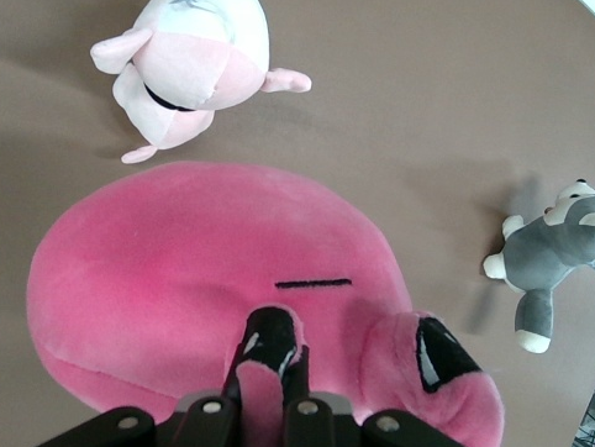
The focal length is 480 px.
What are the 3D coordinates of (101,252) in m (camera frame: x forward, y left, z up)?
(0.179, 0.073, -0.011)

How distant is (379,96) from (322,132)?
9.2cm

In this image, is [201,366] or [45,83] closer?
[201,366]

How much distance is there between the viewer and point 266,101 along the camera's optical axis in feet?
1.717

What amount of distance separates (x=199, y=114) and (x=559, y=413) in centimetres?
98.4

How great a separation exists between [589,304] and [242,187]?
3.254 ft

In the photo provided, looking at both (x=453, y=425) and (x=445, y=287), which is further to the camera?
(x=445, y=287)

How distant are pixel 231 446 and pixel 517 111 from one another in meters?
0.734

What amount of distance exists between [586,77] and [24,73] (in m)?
0.813

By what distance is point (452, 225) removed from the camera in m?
0.709

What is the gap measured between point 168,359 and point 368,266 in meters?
0.079

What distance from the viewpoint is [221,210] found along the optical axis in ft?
0.612

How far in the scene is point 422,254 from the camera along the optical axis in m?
0.694

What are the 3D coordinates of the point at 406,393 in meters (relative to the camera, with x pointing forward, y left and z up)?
(0.145, -0.033, -0.051)

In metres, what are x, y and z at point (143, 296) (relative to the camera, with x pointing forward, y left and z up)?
(0.172, 0.055, -0.026)

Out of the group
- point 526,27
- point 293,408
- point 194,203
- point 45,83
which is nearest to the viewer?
point 293,408

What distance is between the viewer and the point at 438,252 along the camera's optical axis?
27.90 inches

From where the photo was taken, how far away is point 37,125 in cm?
42.7

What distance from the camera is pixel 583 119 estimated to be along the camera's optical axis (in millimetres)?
797

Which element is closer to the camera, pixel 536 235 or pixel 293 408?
pixel 293 408

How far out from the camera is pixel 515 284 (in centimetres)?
76.5

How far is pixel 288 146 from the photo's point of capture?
0.549 metres

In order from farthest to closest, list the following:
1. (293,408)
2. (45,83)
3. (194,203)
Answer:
(45,83)
(194,203)
(293,408)
